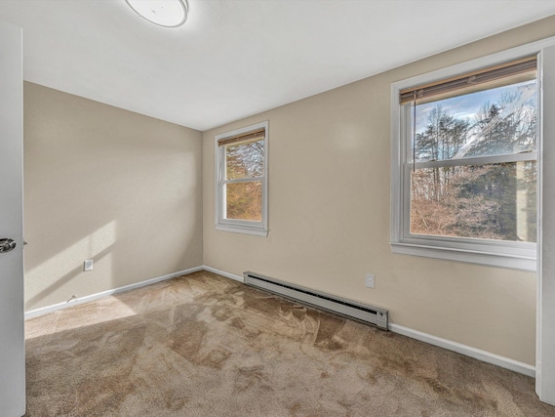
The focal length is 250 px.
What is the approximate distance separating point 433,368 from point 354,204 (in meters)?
1.38

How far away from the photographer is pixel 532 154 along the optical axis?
1558 millimetres

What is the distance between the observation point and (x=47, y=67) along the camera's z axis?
2.23 m

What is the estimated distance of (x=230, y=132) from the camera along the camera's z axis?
11.6ft

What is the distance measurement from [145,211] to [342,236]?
2598mm

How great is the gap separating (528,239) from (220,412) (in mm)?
2215

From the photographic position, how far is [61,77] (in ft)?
7.84

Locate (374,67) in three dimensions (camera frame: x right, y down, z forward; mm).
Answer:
(847, -1223, 2097)

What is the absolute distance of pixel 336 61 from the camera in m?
2.02

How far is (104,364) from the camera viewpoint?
69.8 inches

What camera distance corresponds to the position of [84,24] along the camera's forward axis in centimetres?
170

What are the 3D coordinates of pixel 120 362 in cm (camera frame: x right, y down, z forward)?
(-110, 109, 179)

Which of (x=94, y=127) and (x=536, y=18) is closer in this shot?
(x=536, y=18)

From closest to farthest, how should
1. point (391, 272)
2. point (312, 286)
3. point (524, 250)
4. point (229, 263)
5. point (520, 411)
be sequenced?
point (520, 411)
point (524, 250)
point (391, 272)
point (312, 286)
point (229, 263)

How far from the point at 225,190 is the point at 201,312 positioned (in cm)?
183

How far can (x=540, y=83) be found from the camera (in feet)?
4.53

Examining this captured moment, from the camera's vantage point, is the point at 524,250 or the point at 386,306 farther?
the point at 386,306

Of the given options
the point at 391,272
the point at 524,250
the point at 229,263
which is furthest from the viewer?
the point at 229,263

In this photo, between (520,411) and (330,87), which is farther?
(330,87)

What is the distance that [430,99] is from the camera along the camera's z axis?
1972 millimetres

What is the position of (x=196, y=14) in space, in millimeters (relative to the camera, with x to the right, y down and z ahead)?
(-501, -1216, 1567)

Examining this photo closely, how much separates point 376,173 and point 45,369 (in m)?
2.87

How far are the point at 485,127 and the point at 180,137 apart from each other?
3.59 meters
